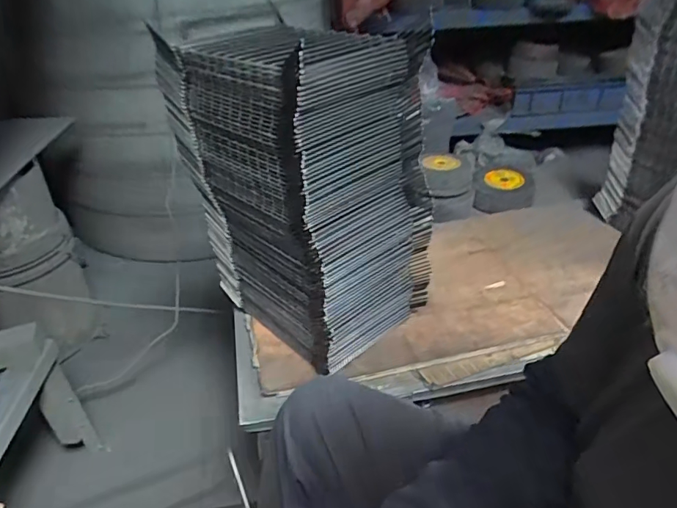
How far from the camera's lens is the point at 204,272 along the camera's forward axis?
184.6 cm

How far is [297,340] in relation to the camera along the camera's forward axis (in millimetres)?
749

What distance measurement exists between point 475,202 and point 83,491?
3.547ft

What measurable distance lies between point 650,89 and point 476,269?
47.1 centimetres

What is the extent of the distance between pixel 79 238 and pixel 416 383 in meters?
1.44

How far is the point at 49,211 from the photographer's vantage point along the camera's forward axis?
1268 mm

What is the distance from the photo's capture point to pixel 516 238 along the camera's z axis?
101.7 centimetres

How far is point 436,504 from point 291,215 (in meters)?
0.36

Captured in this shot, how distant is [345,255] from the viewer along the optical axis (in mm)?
654

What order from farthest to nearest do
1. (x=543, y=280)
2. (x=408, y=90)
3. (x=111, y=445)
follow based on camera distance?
(x=111, y=445) → (x=543, y=280) → (x=408, y=90)

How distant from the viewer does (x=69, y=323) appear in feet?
4.54

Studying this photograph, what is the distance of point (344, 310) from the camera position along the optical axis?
2.283ft

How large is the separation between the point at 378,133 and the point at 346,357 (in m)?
0.33

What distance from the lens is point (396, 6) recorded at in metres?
2.13

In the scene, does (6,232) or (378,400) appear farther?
(6,232)

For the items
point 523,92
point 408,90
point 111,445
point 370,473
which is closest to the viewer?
point 370,473

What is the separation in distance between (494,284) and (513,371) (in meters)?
0.21

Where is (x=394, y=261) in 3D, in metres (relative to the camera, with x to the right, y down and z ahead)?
(0.083, 0.012, 0.736)

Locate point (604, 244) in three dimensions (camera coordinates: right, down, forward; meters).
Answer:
(0.541, -0.019, 1.001)

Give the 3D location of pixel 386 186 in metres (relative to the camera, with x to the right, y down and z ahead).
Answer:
(0.068, -0.096, 0.695)

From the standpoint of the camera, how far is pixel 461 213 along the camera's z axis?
3.546ft

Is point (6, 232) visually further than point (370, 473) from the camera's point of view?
Yes
